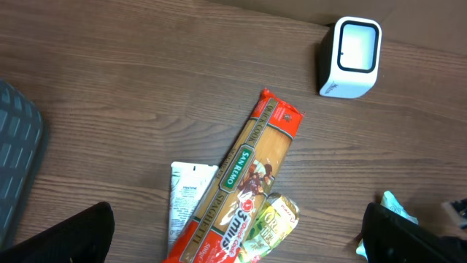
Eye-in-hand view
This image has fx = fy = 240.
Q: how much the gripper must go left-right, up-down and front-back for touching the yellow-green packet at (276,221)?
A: 6.0 centimeters right; 19.4 centimeters down; 17.9 centimeters forward
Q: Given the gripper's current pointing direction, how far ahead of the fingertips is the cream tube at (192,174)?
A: 23.3 centimeters
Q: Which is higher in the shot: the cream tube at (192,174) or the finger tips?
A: the cream tube at (192,174)
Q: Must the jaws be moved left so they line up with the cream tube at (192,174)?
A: yes
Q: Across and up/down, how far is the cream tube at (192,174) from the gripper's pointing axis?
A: 6.7 centimeters left; 15.2 centimeters down
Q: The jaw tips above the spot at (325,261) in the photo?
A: yes
